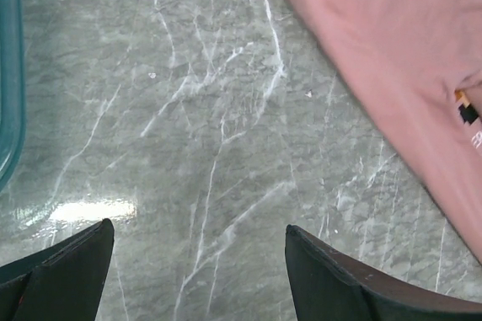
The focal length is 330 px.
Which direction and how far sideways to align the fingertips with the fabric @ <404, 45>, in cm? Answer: 24.8 cm right or so.
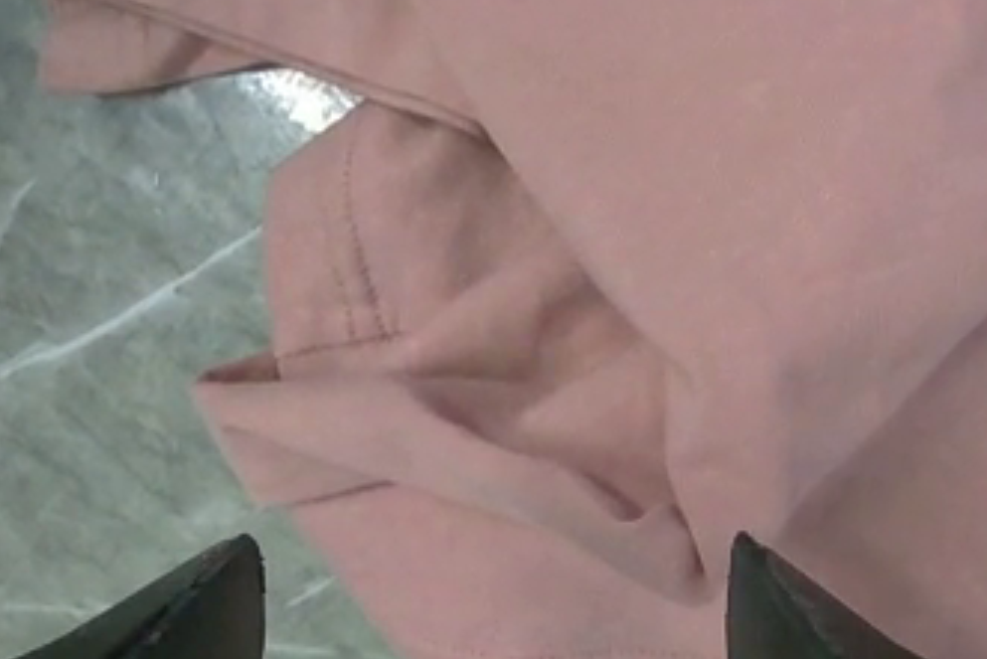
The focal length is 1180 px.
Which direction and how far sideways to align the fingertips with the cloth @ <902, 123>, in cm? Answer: 6.2 cm right or so.
